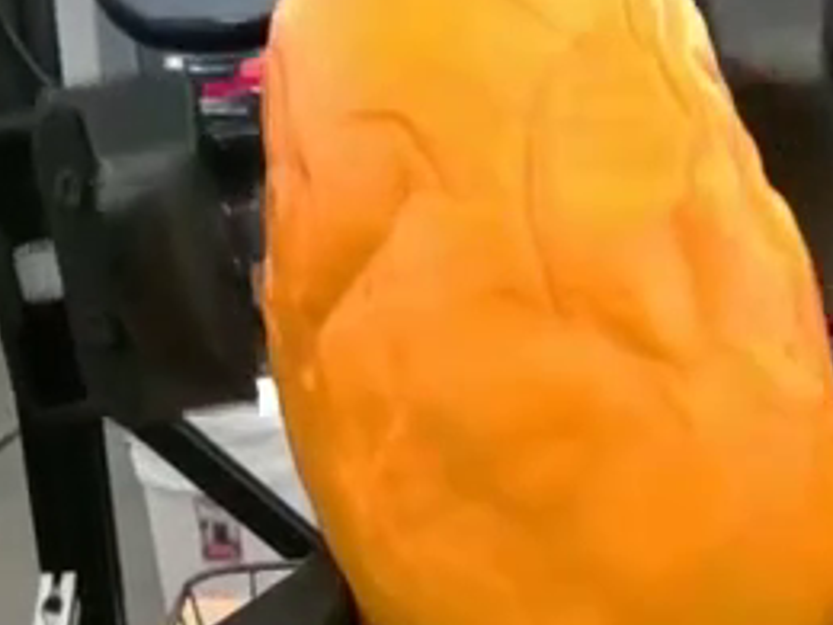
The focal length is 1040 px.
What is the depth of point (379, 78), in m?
0.092
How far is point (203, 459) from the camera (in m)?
0.567
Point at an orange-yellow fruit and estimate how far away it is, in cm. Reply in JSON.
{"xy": [571, 373], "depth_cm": 8.7}
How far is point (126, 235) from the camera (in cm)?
16.9
